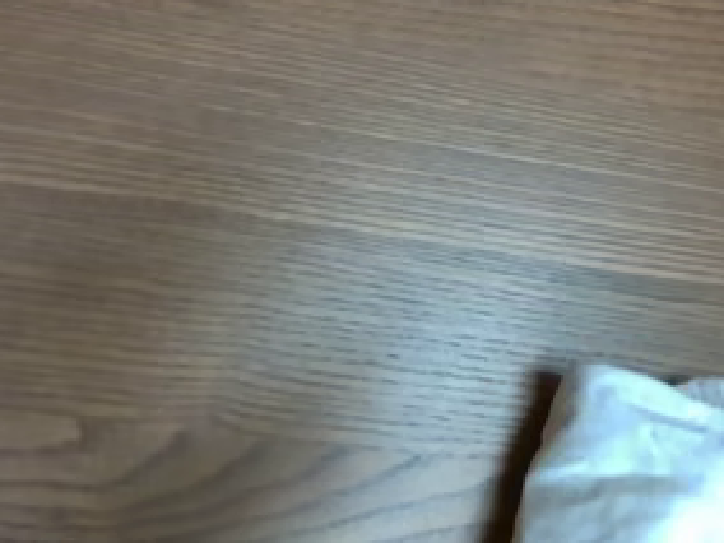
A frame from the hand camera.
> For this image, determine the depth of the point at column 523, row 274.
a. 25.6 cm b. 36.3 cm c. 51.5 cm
b
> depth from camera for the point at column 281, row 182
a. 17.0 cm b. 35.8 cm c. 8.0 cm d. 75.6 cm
b
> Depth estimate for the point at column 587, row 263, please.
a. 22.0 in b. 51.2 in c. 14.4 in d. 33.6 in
c
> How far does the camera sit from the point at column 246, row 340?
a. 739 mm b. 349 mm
b
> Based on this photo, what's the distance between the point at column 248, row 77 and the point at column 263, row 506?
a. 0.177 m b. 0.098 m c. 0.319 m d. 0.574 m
a
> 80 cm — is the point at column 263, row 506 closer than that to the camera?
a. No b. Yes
b
